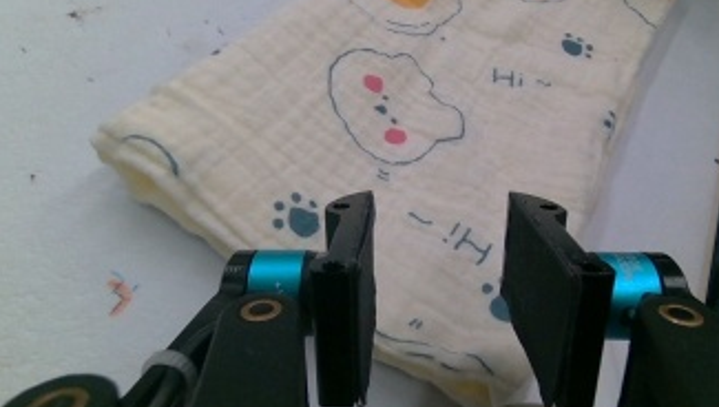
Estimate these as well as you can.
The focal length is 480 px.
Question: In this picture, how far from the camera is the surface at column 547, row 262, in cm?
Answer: 8 centimetres.

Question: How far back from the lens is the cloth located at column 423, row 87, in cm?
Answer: 19 centimetres.

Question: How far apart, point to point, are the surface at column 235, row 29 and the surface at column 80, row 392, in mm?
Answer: 188 millimetres.

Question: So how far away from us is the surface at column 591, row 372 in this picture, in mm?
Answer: 72 millimetres.

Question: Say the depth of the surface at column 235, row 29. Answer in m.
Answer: 0.21 metres.

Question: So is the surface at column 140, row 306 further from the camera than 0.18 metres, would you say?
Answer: No.

